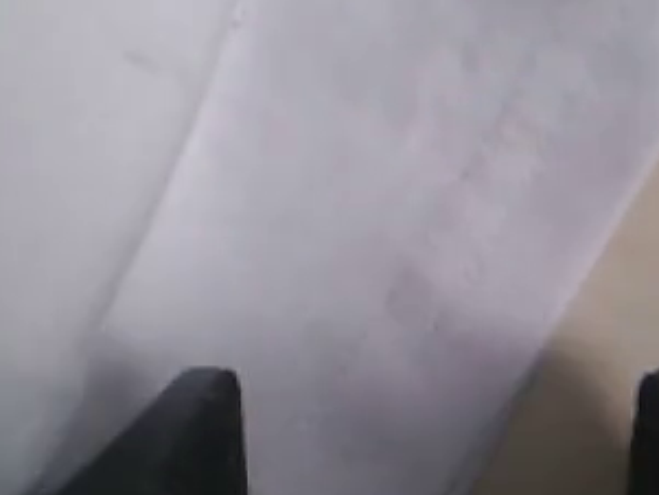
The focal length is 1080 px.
Prompt: distance camera pixel [410, 463]
Reply in plain English.
Response: The camera is separated from pixel [410, 463] by 137 mm.

Prompt: Roughly how much farther back than pixel [552, 334] is pixel [9, 362]? Reply in plain English.
Response: The extra depth of pixel [9, 362] over pixel [552, 334] is 25 mm.

Prompt: Give me the range from the camera to pixel [489, 397]. Reply in plain English.
Response: Pixel [489, 397] is at a depth of 135 mm.

Prompt: What's the depth to pixel [377, 180]? Reply in plain English.
Response: By my estimate, pixel [377, 180] is 142 mm from the camera.

Prompt: How far away does pixel [550, 281] sit from the point where this was shot? Reply in plain English.
Response: Measured from the camera, pixel [550, 281] is 133 mm away.

Prompt: Less than 200 mm between the lens and pixel [395, 246]? Yes or no?
Response: yes

